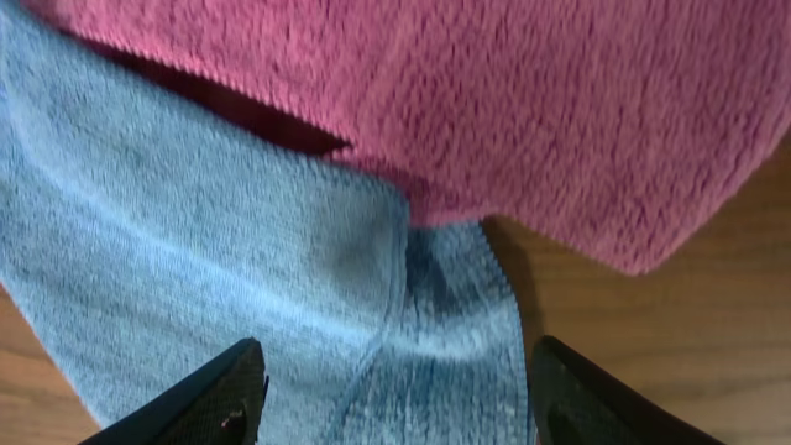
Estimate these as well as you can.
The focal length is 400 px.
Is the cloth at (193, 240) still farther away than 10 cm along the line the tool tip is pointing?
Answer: no
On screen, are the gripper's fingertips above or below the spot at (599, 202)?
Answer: below
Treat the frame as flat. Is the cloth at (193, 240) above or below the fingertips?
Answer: above
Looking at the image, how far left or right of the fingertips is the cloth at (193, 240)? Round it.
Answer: left 7 cm
